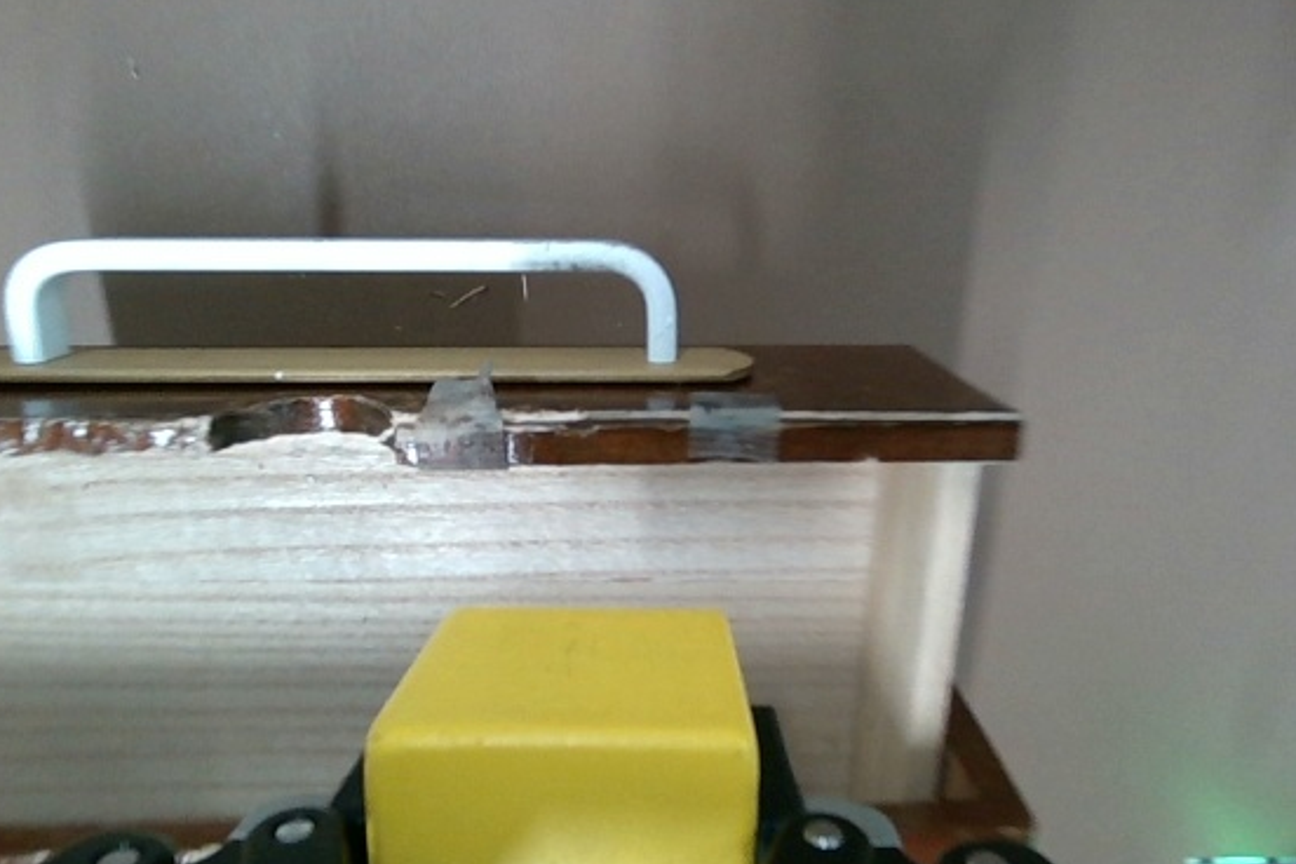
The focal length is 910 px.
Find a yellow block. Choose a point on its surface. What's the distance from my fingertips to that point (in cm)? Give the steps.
Where the fingertips would meet: at (589, 754), depth ≈ 16.4 cm
Yellow block: at (562, 754), depth ≈ 11.7 cm
Forward = object depth − fingertip depth = 11.7 − 16.4 = -4.7 cm
Right of the fingertips ≈ 0.0 cm
Down from the fingertips ≈ -1.7 cm
Distance = √(forward² + right² + down²) = √((-4.7)² + 0.0² + (-1.7)²) = 5.0 cm
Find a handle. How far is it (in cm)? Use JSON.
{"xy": [36, 292], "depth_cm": 22.3}
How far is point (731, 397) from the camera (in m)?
0.216
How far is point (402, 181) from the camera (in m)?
0.364
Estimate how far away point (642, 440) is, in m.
0.204
